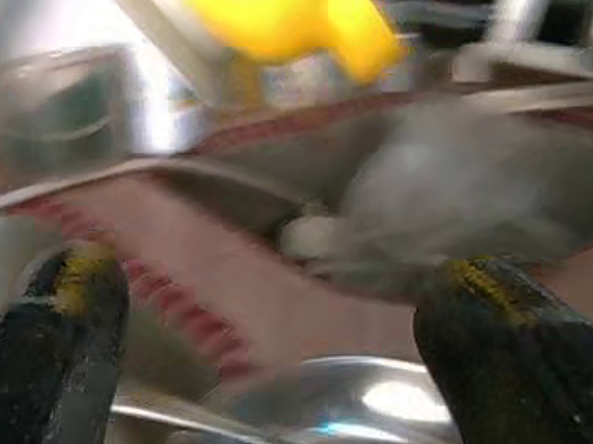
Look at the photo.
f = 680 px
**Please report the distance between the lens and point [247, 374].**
313 millimetres

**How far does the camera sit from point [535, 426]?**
73 millimetres

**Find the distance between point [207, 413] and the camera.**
247 millimetres

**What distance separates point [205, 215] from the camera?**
473 millimetres

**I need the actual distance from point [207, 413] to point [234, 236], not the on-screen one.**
206 millimetres

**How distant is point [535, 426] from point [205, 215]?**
411 millimetres

